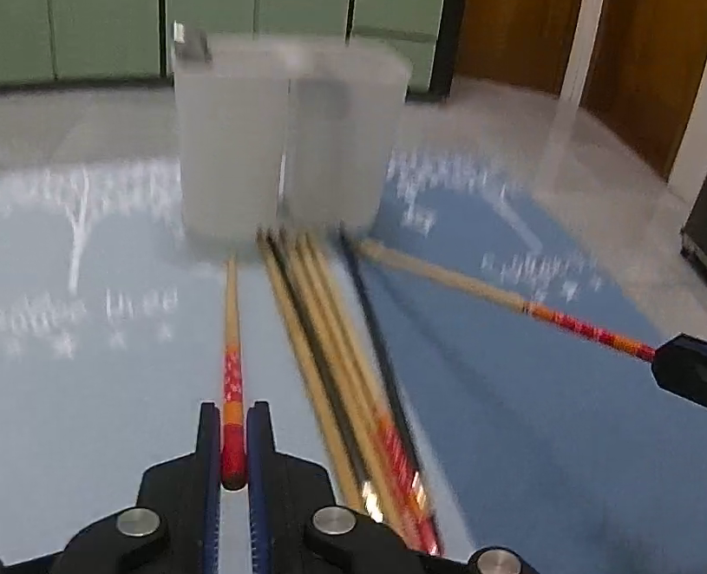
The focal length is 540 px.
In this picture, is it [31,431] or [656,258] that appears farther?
[656,258]

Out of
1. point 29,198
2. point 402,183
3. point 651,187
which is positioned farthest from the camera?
point 651,187

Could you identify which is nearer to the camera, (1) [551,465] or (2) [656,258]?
(1) [551,465]

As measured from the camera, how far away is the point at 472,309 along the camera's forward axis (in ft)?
1.129

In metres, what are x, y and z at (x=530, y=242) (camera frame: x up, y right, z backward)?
(0.036, 0.148, -0.424)

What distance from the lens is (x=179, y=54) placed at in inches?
11.75

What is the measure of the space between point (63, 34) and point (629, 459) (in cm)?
223.4

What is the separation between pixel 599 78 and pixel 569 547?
9.914 ft

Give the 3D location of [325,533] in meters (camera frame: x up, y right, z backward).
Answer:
(-0.036, -0.003, -0.072)

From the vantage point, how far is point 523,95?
8.782 ft

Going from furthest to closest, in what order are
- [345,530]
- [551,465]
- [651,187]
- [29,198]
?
[651,187], [29,198], [551,465], [345,530]

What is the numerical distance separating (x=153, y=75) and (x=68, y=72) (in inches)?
14.33

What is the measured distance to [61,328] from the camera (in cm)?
26.6

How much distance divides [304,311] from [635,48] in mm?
2900

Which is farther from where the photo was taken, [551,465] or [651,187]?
[651,187]

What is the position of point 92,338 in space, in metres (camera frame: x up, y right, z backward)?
(-0.029, -0.141, -0.265)

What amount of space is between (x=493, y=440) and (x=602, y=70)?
2.975 meters

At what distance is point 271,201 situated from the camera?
1.164 ft

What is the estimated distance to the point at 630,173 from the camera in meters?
2.093

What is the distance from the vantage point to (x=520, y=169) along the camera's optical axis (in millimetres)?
1841

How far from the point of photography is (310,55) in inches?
13.21

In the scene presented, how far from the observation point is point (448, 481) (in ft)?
0.790

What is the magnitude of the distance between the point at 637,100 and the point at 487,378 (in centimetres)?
275.4
